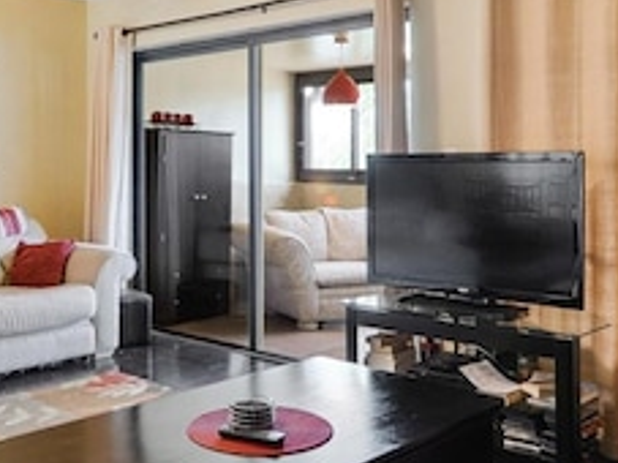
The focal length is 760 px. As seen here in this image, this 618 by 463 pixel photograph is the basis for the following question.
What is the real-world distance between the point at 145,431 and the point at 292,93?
3133 millimetres

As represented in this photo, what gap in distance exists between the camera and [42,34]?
5.51 meters

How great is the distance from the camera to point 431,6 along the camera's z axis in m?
3.88

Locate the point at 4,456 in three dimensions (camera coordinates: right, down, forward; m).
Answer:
(-0.77, 0.56, 1.90)

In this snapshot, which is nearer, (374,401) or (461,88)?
(374,401)

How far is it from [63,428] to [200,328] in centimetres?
339

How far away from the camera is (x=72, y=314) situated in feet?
14.8

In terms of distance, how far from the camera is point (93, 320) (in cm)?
470

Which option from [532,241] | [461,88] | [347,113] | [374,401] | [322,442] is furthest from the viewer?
[347,113]

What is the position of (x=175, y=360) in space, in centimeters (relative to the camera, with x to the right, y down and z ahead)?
(-87, 80, 485)

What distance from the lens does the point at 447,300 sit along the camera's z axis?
11.5 feet

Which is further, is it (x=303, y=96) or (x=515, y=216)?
(x=303, y=96)

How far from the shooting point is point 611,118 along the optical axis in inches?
128

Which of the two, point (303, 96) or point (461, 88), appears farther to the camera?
point (303, 96)

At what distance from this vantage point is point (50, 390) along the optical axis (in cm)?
414

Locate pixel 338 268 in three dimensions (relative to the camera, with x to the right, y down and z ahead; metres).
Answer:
(0.17, 0.22, 4.97)

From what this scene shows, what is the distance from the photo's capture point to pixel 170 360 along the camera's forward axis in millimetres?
4850

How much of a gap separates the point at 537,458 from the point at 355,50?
2.44 metres

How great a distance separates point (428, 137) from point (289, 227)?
54.6 inches

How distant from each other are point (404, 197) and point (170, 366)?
78.8 inches

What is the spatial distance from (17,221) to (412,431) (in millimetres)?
3756

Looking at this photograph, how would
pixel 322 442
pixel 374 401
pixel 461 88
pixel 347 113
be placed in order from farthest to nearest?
pixel 347 113 > pixel 461 88 > pixel 374 401 > pixel 322 442

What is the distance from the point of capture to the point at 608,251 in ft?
10.8
